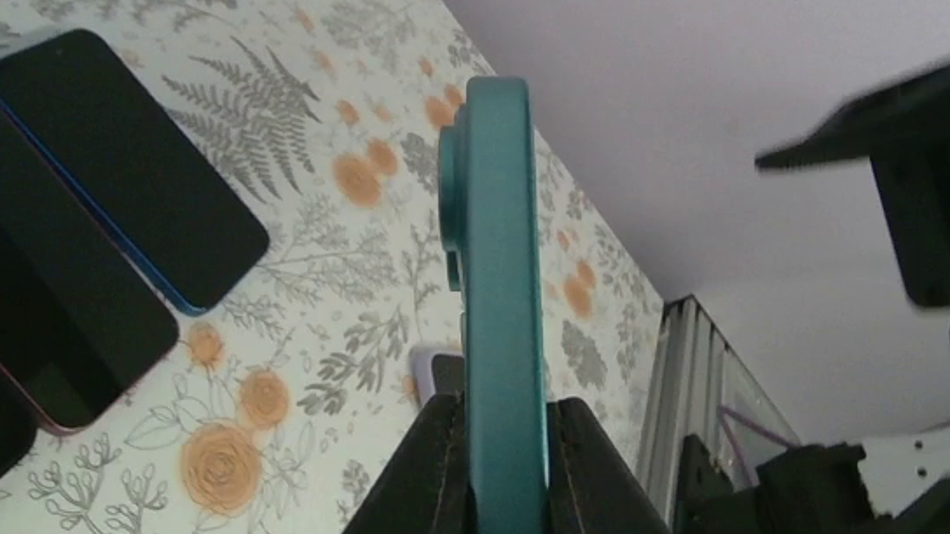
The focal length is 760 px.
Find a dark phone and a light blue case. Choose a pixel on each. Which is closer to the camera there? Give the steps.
Dark phone: at (170, 210), depth ≈ 36.6 cm
Light blue case: at (489, 225), depth ≈ 8.1 cm
Comparison: 8.1 < 36.6
Answer: light blue case
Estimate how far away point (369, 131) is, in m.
0.542
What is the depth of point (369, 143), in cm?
53.6
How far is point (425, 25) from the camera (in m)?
0.695
